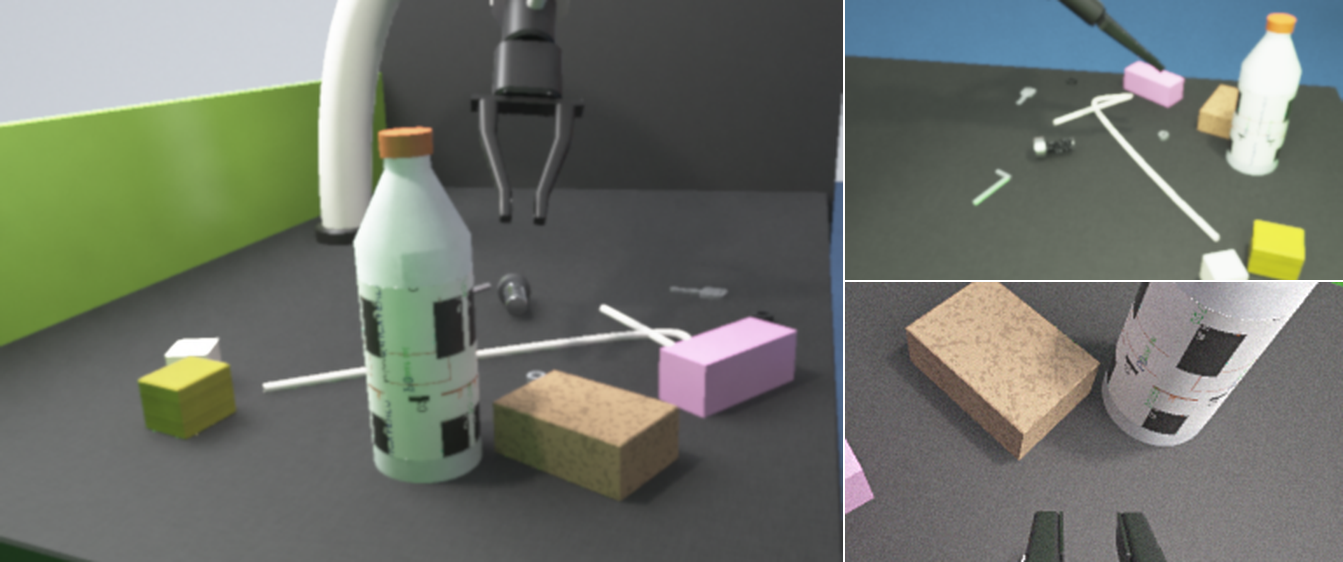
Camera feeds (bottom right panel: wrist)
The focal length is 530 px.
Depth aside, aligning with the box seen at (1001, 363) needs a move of 39 mm to the left and 16 mm up.
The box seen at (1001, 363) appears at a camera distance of 290 mm.
